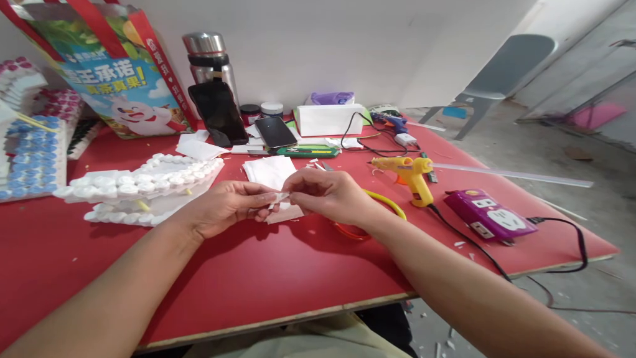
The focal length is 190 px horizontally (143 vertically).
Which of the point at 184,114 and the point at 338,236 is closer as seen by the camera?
the point at 338,236

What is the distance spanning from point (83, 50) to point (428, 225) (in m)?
0.611

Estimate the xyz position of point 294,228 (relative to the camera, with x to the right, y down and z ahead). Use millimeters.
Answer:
(-39, 99, 294)

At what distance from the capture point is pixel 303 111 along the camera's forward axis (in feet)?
1.454

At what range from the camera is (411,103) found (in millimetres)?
676

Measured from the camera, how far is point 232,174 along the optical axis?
0.359 meters

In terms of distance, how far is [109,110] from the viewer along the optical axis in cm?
30.2

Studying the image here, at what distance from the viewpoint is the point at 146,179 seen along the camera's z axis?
23.7cm

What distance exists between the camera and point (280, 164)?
371 mm

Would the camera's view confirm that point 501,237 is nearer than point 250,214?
No

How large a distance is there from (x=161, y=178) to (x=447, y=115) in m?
2.861

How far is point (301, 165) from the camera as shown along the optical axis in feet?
1.312

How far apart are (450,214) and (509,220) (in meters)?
0.064

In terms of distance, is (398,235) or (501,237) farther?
(501,237)

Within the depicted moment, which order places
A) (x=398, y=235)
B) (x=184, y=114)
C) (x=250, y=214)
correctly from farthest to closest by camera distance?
1. (x=184, y=114)
2. (x=250, y=214)
3. (x=398, y=235)

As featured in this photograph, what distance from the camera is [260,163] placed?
0.367 m

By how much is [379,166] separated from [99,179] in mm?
434

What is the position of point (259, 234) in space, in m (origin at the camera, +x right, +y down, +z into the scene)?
(-0.087, 0.108, 0.273)

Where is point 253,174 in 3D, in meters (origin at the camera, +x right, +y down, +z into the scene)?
(-0.121, -0.011, 0.340)

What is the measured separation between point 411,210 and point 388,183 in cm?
7.6

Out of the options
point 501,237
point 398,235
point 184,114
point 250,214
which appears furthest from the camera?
point 184,114

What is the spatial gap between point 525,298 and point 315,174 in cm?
25.2

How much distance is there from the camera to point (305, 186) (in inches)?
10.29
